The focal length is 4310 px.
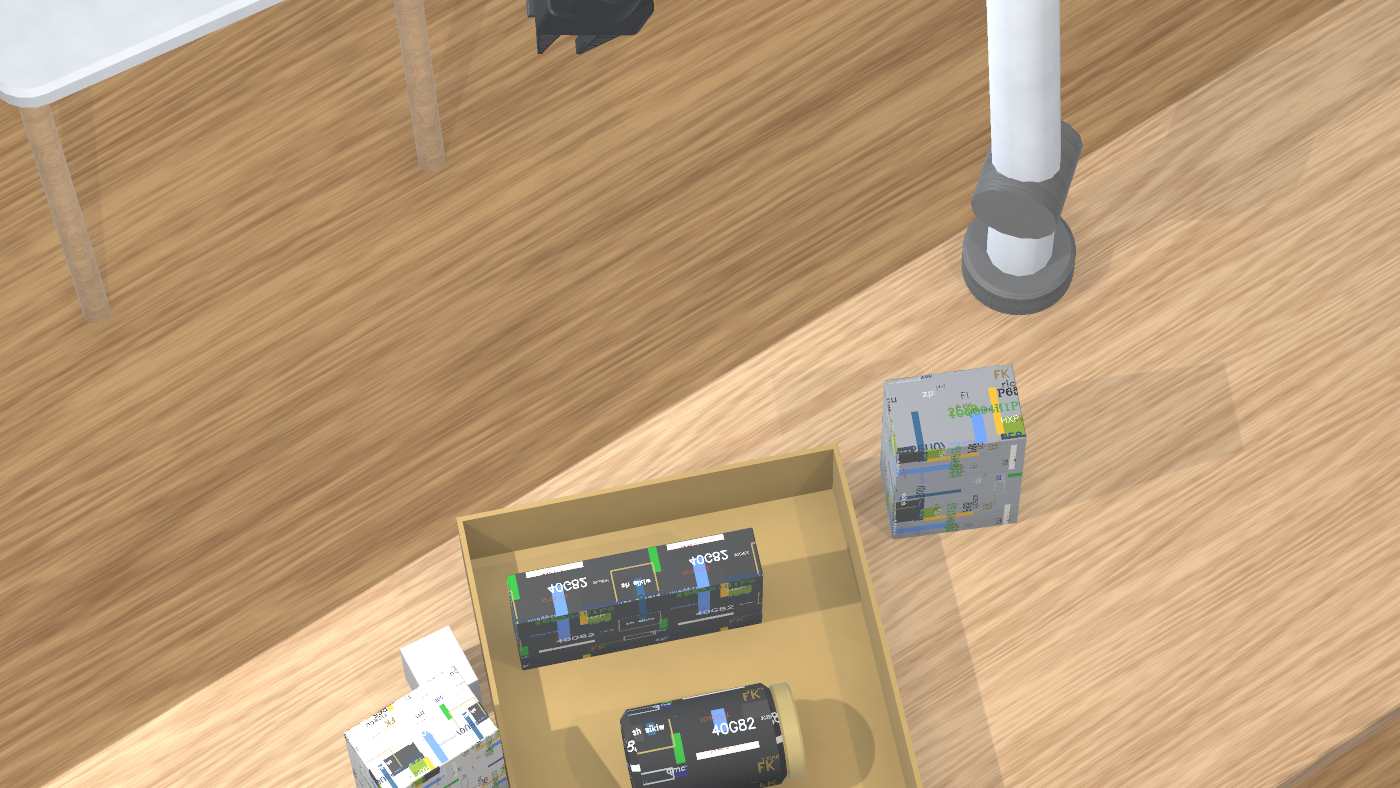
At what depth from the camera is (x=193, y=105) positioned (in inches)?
177.63

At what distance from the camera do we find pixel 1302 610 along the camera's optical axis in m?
3.347

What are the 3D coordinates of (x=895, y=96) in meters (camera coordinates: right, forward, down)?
(0.204, 4.501, -0.310)

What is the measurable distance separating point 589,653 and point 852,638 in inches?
8.03

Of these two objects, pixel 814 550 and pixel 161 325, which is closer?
pixel 814 550

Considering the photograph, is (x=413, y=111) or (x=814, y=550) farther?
(x=413, y=111)

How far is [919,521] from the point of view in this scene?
3356 mm

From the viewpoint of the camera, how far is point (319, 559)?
4.274m

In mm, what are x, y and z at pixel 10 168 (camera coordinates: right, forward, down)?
(-716, 4481, -234)

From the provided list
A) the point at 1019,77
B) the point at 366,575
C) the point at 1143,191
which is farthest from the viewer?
the point at 366,575

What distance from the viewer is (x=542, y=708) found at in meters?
3.318

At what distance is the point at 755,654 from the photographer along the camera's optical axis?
3.335 meters

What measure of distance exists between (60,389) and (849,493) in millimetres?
1298

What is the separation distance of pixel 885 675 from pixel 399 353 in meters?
1.214

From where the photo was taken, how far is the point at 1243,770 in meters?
3.288

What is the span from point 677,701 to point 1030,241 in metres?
0.471

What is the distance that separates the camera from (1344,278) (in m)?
3.478

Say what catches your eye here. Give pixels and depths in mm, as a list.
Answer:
- box [636,598]: 3245 mm
